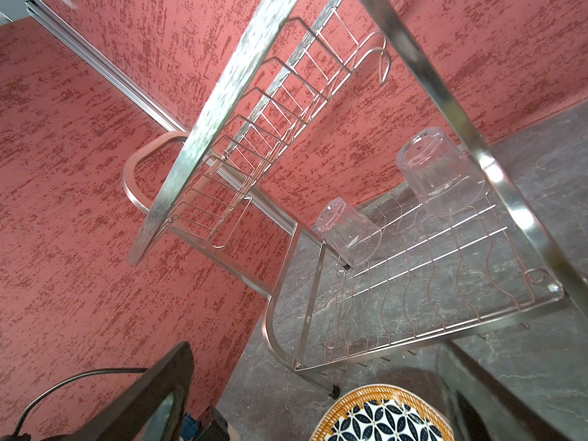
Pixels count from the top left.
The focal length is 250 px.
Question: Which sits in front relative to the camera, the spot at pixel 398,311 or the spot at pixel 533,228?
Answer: spot at pixel 533,228

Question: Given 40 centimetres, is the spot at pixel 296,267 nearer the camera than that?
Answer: Nope.

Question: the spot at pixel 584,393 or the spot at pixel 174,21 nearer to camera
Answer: spot at pixel 584,393

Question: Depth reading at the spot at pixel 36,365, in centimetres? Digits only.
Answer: 55

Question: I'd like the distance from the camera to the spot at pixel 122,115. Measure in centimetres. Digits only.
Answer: 76

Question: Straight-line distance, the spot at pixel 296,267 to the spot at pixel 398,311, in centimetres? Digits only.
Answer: 41

